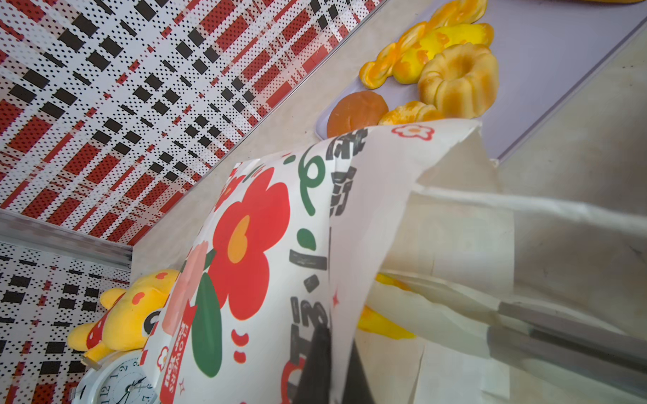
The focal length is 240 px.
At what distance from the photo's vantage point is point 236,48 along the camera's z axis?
48.2 cm

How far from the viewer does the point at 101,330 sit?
0.37 m

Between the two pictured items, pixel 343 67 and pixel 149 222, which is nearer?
pixel 343 67

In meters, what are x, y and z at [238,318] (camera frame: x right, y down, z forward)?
(-0.045, 0.057, 0.127)

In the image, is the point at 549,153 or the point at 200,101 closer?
the point at 549,153

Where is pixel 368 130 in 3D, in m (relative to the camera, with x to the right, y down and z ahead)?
(0.023, -0.034, 0.118)

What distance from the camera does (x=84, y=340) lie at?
14.62 inches

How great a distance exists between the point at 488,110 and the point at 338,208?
10.69 inches

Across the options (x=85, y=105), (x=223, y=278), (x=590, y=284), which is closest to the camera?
(x=223, y=278)

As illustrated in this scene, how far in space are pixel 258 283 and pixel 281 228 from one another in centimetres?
2.9

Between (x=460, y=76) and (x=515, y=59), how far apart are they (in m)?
0.07

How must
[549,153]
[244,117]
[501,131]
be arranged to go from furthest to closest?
[244,117] → [501,131] → [549,153]

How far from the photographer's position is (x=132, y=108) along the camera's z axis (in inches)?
18.15

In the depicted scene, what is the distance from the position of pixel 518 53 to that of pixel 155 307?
556 mm

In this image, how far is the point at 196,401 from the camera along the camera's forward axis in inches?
5.10

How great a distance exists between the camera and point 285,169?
0.495 ft

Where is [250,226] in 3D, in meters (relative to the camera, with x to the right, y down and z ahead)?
(-0.045, 0.014, 0.151)

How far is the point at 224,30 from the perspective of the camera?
456 millimetres

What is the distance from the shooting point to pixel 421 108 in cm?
26.9

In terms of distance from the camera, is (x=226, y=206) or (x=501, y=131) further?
(x=501, y=131)

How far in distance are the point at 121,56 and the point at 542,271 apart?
0.63 meters

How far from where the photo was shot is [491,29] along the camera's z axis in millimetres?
297

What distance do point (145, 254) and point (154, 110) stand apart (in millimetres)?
285
